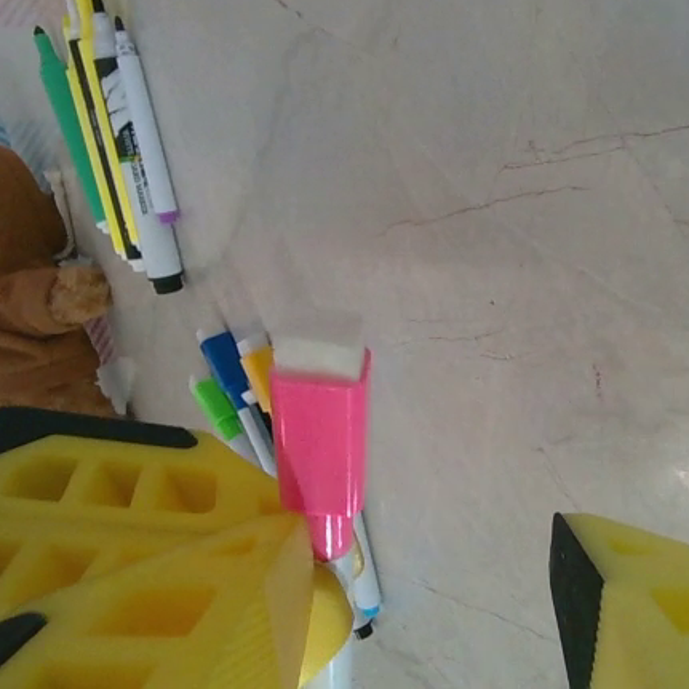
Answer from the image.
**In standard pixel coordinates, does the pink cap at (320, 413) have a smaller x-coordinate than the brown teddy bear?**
No.

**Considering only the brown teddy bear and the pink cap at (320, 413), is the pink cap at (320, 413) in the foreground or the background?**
The foreground.

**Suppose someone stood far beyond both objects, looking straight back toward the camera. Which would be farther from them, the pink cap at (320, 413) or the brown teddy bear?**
The pink cap.

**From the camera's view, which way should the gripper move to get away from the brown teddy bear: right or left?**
Right.

